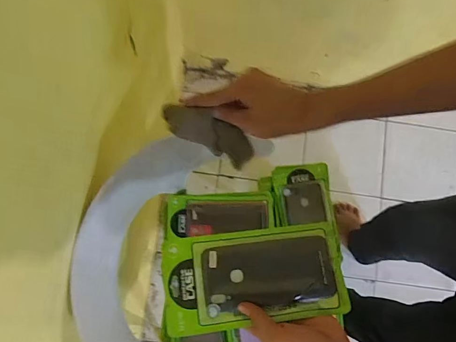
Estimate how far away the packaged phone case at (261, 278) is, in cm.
44.1
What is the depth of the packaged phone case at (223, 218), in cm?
75.9
